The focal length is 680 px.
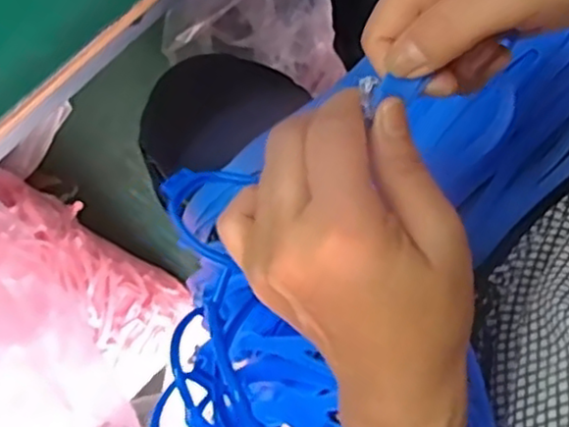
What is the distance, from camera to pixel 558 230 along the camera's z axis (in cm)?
38.0

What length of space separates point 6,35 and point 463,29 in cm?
22.1

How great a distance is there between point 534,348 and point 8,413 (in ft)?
1.61

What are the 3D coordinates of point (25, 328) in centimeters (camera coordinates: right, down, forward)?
(-27.1, 11.7, 76.0)

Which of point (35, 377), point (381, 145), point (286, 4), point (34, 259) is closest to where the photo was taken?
point (381, 145)

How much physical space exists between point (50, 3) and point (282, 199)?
0.567 feet

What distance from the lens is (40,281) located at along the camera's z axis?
2.558 ft

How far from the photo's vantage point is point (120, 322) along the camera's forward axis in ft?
2.96

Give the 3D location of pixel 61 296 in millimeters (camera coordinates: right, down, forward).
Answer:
(-244, 88, 787)

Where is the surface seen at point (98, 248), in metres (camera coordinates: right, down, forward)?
(-0.238, 0.041, 0.910)

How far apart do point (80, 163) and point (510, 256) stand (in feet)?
2.66

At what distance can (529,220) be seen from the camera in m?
0.41

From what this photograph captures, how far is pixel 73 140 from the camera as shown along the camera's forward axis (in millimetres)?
1056

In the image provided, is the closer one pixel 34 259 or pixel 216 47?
pixel 34 259

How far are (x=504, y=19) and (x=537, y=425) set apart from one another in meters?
0.18

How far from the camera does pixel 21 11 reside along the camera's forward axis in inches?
12.99

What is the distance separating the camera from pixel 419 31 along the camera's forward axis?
0.790 ft

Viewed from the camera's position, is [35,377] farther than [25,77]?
Yes

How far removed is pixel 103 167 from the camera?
107.9 centimetres

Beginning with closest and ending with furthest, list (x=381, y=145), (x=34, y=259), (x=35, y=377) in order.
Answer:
(x=381, y=145) → (x=35, y=377) → (x=34, y=259)

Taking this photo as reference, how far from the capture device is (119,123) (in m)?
1.07

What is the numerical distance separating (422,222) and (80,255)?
688 millimetres
